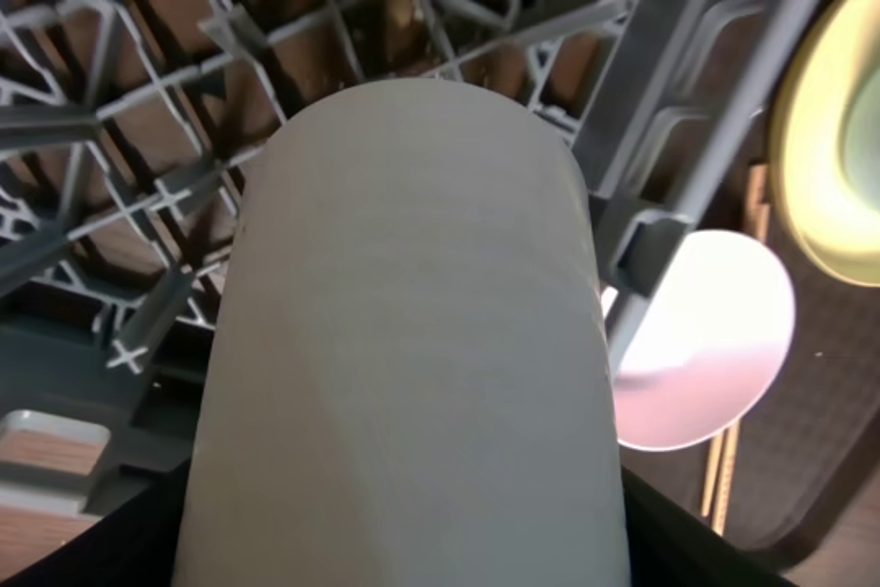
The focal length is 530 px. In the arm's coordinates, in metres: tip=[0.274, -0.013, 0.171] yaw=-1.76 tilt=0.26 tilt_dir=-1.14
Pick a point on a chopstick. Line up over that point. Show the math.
Chopstick: at (758, 211)
Spot straight below the gripper: (334, 255)
Gap right in the image ≈ 0.238 m
Gap up in the image ≈ 0.017 m
Image right, in the arm's axes = (cos(yaw), sin(yaw)) = (cos(-1.76), sin(-1.76)) = (-0.188, -0.982)
Image up, in the arm's axes = (-sin(yaw), cos(yaw)) = (0.982, -0.188)
Move = gap right · image right + gap up · image up = 0.238 · (-0.188, -0.982) + 0.017 · (0.982, -0.188) = (-0.028, -0.237) m
Target = tip + move = (0.274, -0.013) + (-0.028, -0.237) = (0.246, -0.250) m
Length of the move = √((-0.028)² + (-0.237)²) = 0.239 m
Lined up before the move (within 0.02 m)? 0.239 ≥ 0.02, so no
